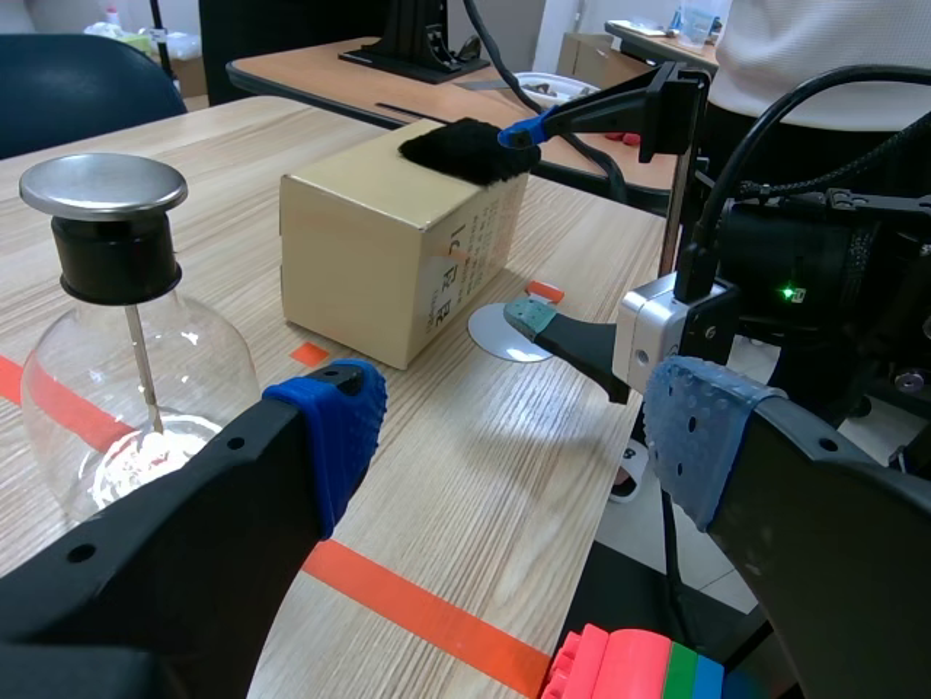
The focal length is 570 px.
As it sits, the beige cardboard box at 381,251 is 4 in tall.
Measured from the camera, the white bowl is 40 in away.
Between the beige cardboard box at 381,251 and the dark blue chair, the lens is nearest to the beige cardboard box.
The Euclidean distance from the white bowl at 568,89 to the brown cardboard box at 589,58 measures 55 in.
